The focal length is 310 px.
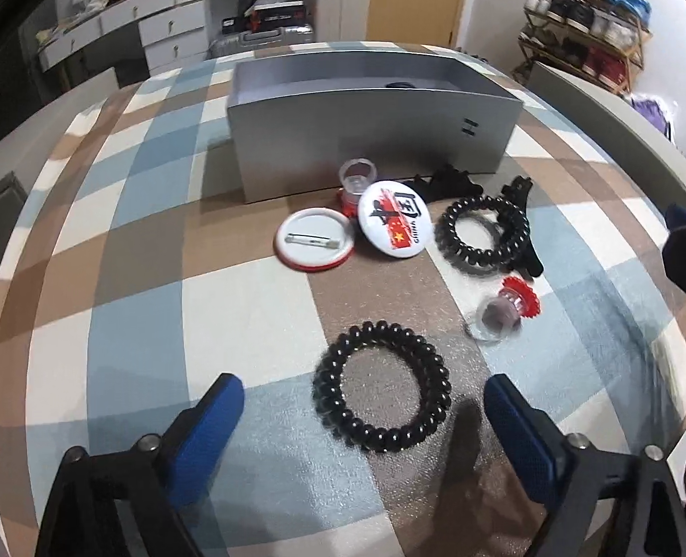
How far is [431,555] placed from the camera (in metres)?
0.08

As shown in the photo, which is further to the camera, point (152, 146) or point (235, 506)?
point (152, 146)

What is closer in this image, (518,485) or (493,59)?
(518,485)

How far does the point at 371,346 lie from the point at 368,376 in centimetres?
1.3

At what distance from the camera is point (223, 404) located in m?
0.09

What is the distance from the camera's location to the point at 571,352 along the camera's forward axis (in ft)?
0.41

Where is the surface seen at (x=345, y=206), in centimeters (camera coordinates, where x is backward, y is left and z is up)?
(-17.5, -0.1, 4.2)

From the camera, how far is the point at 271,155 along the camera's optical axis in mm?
156

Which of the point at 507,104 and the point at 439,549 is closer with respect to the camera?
the point at 439,549

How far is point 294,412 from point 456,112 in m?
0.18

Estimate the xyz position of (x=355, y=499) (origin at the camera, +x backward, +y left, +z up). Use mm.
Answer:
(-93, -3, -81)

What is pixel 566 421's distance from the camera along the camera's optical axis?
10.5 cm

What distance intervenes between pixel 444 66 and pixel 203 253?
9.58 inches

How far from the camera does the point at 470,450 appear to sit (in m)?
0.10

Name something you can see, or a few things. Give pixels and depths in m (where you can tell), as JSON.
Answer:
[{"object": "black hair clip", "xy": [521, 193], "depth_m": 0.180}, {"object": "open grey box", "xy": [363, 122], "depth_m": 0.154}, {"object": "black coil hair tie", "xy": [382, 386]}]

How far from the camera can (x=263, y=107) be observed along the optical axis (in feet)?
0.43

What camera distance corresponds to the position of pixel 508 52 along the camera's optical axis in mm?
1457
